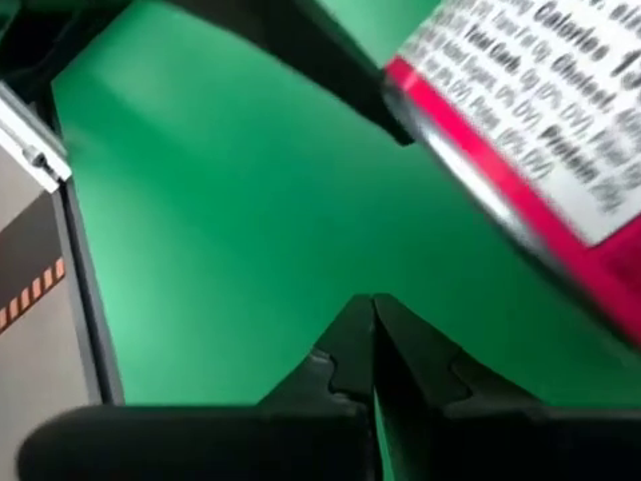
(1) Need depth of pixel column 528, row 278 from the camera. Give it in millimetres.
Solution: Depth: 132 mm.
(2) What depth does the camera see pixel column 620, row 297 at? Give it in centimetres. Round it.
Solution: Roughly 6 cm.
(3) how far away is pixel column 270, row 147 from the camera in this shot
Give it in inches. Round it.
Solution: It's roughly 8 in from the lens.
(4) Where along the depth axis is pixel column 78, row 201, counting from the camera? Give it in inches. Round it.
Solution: Close to 11 in.
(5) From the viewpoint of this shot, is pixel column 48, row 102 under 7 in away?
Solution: no
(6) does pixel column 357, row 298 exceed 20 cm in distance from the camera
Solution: no
